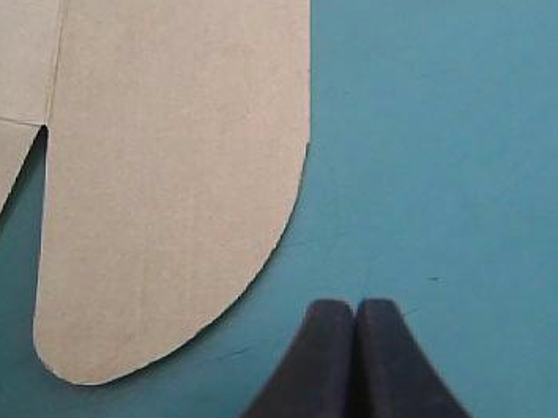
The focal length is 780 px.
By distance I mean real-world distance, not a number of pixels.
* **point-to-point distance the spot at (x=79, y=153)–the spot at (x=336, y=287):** 0.108 m
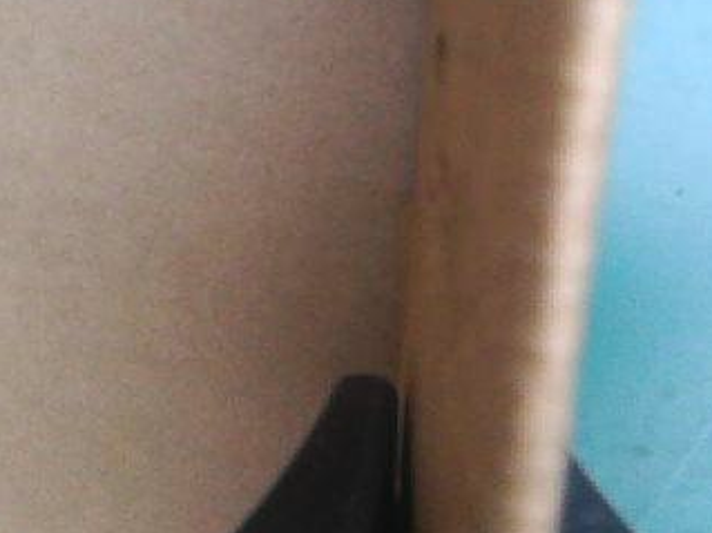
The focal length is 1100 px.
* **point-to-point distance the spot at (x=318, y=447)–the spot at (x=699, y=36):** 0.092 m
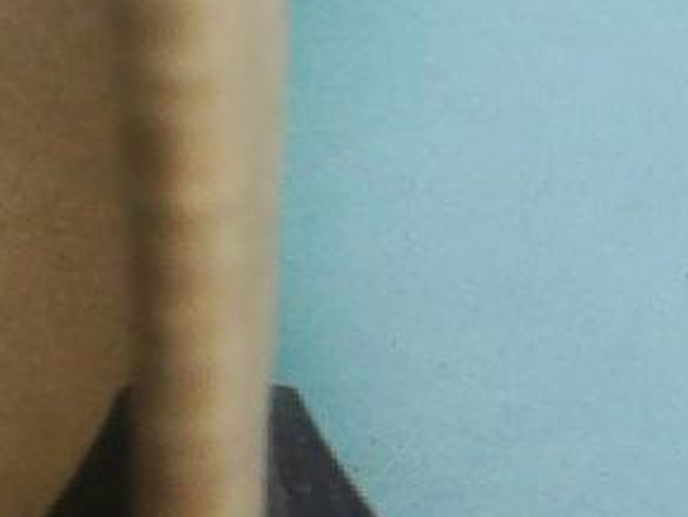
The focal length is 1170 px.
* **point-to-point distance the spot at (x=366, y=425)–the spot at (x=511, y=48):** 0.137 m
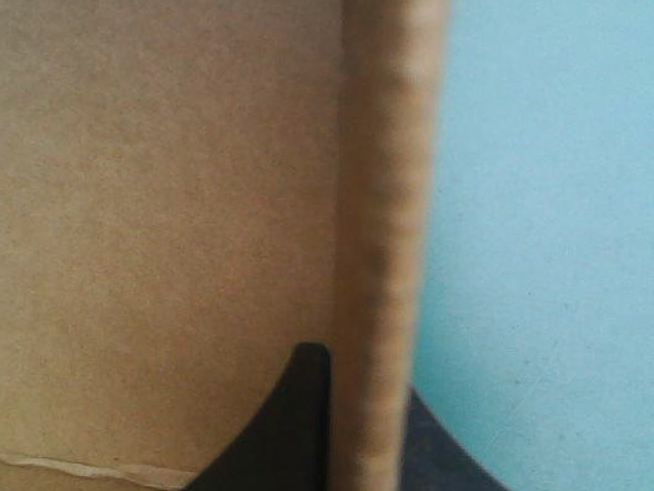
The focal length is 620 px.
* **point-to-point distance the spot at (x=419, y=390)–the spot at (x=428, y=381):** 0.006 m
